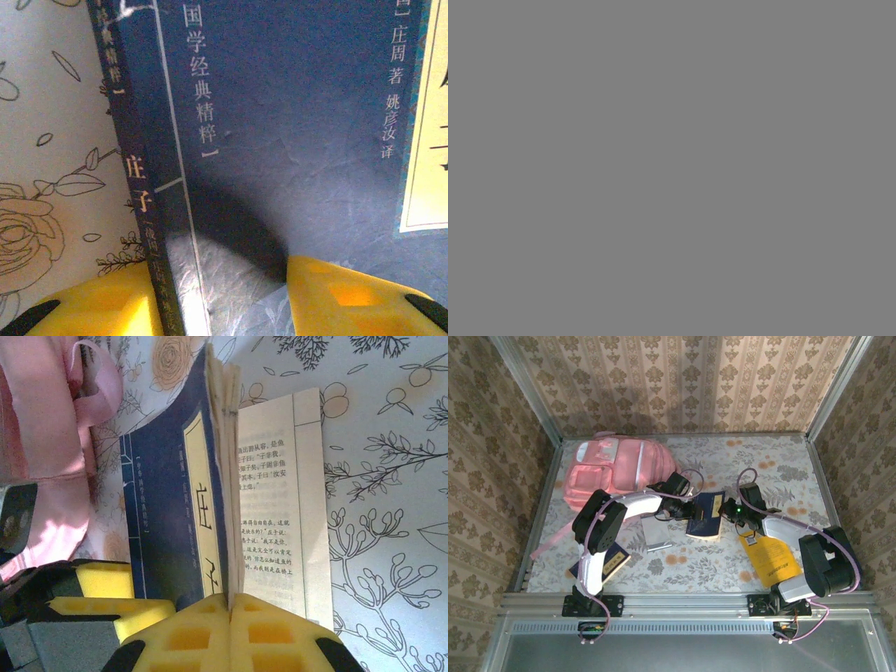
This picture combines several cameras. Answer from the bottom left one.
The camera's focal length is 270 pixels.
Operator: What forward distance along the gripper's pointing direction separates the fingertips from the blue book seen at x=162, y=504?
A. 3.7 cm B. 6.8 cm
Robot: B.
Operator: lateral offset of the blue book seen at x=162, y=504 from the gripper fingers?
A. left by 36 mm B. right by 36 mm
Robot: A.
